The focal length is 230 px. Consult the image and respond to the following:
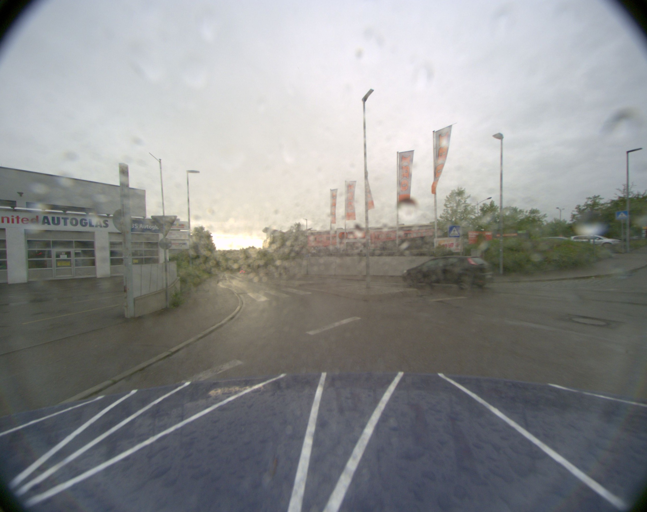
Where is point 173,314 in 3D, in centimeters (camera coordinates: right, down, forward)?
(-508, 187, 763)

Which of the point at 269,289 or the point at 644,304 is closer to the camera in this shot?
the point at 644,304

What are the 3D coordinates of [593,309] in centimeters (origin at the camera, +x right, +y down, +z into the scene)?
(726, 137, 614)

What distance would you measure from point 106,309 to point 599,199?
3043 inches

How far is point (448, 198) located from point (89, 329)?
4058 cm

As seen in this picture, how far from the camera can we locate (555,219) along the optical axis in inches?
2538

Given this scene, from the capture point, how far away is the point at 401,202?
18666mm

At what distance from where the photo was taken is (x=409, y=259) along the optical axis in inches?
688

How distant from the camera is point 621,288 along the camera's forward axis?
28.1 feet

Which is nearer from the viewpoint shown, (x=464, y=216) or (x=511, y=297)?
(x=511, y=297)

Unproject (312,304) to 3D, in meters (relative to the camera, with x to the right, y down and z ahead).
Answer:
(-0.47, 1.72, 8.47)

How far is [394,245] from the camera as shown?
2003 centimetres

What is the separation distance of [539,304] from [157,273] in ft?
40.0

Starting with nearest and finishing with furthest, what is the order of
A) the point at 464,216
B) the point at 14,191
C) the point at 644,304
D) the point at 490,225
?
the point at 644,304 → the point at 14,191 → the point at 464,216 → the point at 490,225

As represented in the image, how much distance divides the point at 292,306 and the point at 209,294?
8107 mm

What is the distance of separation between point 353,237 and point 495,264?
2212 inches

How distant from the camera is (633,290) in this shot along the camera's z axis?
325 inches

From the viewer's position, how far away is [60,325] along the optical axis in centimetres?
569

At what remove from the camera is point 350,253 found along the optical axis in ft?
84.7

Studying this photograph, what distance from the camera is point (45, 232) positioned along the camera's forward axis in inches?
610

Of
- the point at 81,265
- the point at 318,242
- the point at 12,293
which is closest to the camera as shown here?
the point at 12,293

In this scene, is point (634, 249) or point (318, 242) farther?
point (318, 242)

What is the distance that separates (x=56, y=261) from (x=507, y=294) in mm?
26444
